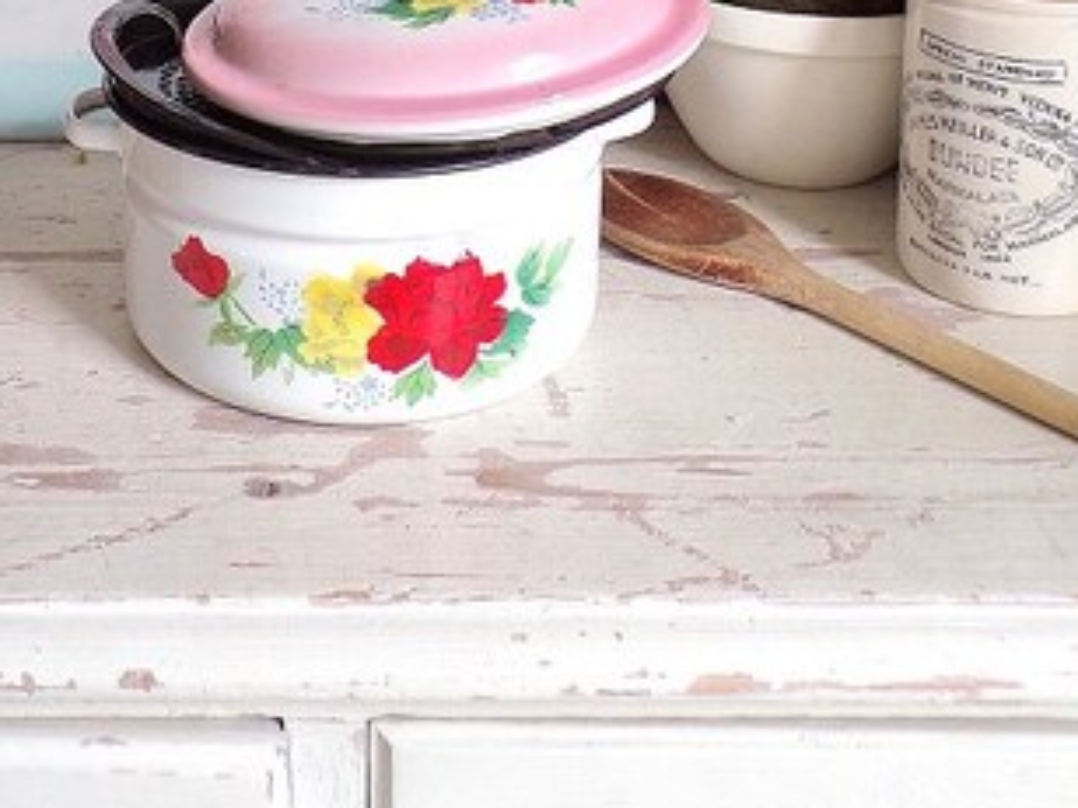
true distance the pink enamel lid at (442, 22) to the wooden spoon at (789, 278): 175mm
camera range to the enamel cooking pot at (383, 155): 924mm
